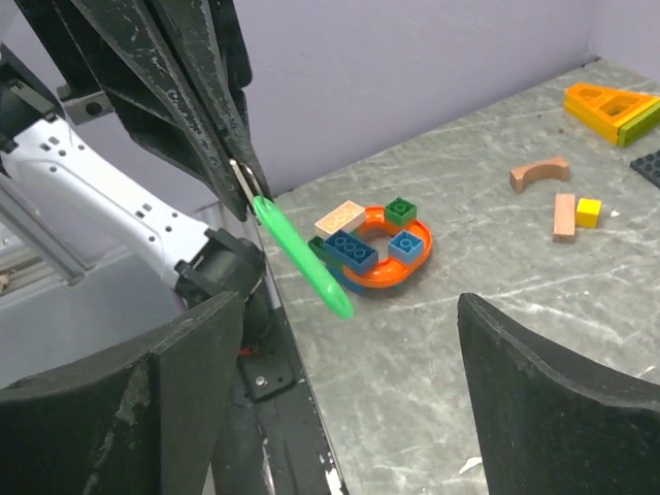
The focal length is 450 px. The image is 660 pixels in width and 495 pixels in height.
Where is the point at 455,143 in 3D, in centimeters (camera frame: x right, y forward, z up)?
(20.9, 72.9, 17.2)

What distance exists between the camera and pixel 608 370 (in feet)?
0.258

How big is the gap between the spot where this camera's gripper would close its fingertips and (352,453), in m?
0.340

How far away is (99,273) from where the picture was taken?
740 millimetres

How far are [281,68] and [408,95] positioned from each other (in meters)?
0.228

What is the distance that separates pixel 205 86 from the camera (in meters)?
0.146

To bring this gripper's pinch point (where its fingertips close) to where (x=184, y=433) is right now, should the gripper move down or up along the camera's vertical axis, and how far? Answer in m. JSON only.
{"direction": "down", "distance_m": 0.025}

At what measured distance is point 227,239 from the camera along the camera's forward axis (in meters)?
0.477

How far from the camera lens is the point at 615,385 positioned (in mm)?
70

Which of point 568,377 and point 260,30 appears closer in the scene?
point 568,377

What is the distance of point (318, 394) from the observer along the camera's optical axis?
19.30 inches

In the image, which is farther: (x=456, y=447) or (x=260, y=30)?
(x=260, y=30)

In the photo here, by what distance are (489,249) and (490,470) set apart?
48.2 cm

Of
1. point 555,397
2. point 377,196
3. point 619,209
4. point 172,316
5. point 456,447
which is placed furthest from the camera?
point 377,196

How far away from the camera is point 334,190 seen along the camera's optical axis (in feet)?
2.398

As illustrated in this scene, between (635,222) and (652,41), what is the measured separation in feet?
1.219

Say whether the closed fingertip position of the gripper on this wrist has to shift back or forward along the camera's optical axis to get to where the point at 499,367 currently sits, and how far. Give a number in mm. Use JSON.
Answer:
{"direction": "back", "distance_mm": 51}

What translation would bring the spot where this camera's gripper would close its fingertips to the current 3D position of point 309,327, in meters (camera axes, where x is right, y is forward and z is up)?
(-0.030, 0.405, -0.080)

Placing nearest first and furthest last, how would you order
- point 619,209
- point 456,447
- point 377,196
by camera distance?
point 456,447, point 619,209, point 377,196

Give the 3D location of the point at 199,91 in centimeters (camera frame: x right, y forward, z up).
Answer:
(-4.2, 14.7, 5.0)

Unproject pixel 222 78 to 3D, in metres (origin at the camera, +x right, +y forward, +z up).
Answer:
(-0.035, 0.149, 0.055)

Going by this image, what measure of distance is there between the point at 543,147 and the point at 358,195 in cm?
29.5

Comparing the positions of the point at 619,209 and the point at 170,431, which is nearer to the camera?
the point at 170,431

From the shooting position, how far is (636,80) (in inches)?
28.12

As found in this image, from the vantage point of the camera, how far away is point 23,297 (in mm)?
752

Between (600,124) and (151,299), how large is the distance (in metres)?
0.712

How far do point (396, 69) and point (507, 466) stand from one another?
28.49 inches
